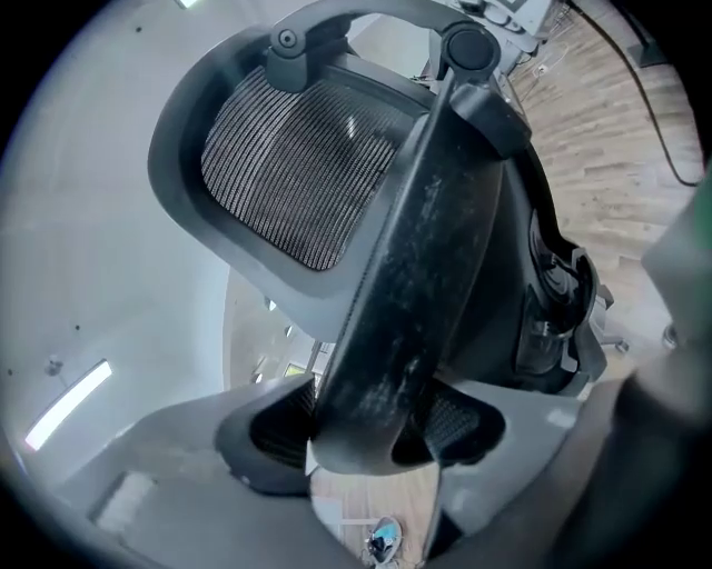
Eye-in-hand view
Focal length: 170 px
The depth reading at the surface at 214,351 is 5.6 feet.
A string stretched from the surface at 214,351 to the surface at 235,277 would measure 3.5 feet.
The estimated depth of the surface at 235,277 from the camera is 5.4 feet.
